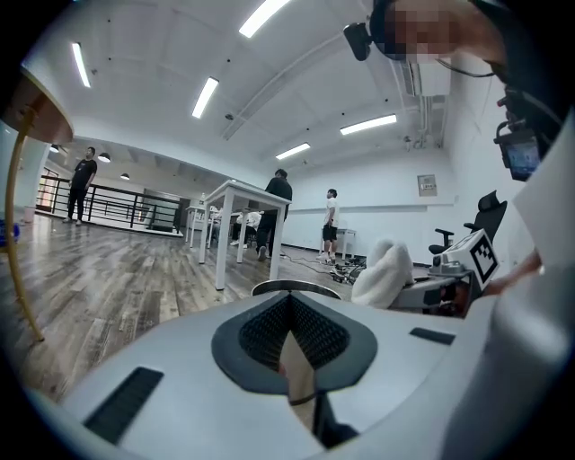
1. quick q: the spot at [274, 165] under 7.7 metres from the cam?
[A] Yes
[B] No
A
2. From this vantage point, how far off is the spot at [213, 149]?
[A] 3.63 metres
[B] 2.01 metres
A
3. Distance of the spot at [400, 198] relative to the spot at [190, 266]?
[A] 27.23 metres
[B] 14.76 metres
[C] 8.00 metres
[D] 4.33 metres
D
4. In the actual world, the spot at [364, 146] is how far from the spot at [213, 149]?
[A] 19.63 metres
[B] 2.19 metres
[C] 4.55 metres
[D] 9.45 metres
C
5. Compare the depth of the spot at [221, 153] and the spot at [236, 128]. Which is farther?
[A] the spot at [236, 128]
[B] the spot at [221, 153]
B
6. which one closer to camera, the spot at [364, 146] or the spot at [190, 266]?
[A] the spot at [364, 146]
[B] the spot at [190, 266]
B
7. I'd like the distance from the camera to the spot at [400, 198].
[A] 1.65 metres
[B] 2.84 metres
[C] 4.87 metres
B
8. How far apart, point to point, are the spot at [221, 153] and the spot at [236, 128]?
[A] 0.58 metres
[B] 0.99 metres
B
